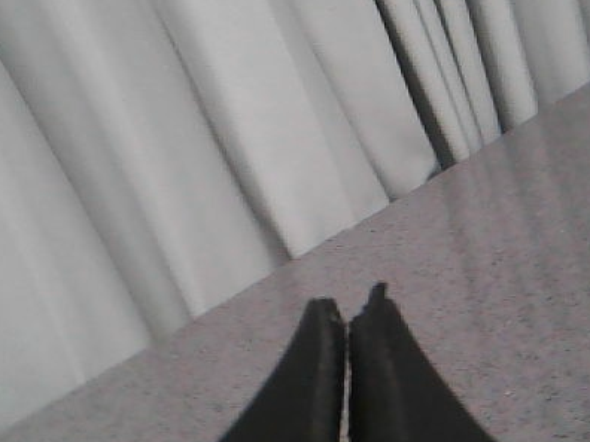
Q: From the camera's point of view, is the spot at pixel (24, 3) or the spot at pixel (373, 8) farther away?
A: The spot at pixel (373, 8).
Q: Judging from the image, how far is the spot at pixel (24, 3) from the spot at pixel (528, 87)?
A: 23.1 inches.
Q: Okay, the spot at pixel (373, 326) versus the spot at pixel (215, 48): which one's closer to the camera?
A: The spot at pixel (373, 326).
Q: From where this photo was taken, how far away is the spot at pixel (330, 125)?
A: 29.1 inches.
